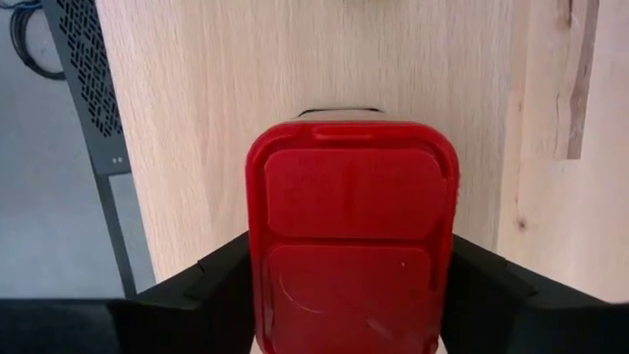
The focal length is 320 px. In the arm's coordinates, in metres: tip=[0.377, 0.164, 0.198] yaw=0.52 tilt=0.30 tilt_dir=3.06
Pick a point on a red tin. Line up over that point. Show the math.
Red tin: at (351, 226)
Going straight down, the gripper lands at: (346, 235)
Gap right in the image: about 0.007 m
Gap up in the image: about 0.016 m
Image right, in the arm's axes = (cos(yaw), sin(yaw)) = (cos(0.52), sin(0.52)) = (0.868, 0.497)
Image up, in the arm's axes = (-sin(yaw), cos(yaw)) = (-0.497, 0.868)
Move = gap right * image right + gap up * image up = 0.007 * (0.868, 0.497) + 0.016 * (-0.497, 0.868) = (-0.002, 0.017) m
New position = tip + move = (0.377, 0.164) + (-0.002, 0.017) = (0.375, 0.181) m
Length of the move = sqrt((-0.002)^2 + 0.017^2) = 0.017 m
Lined up before the move (within 0.02 m)? 0.017 < 0.02, so yes
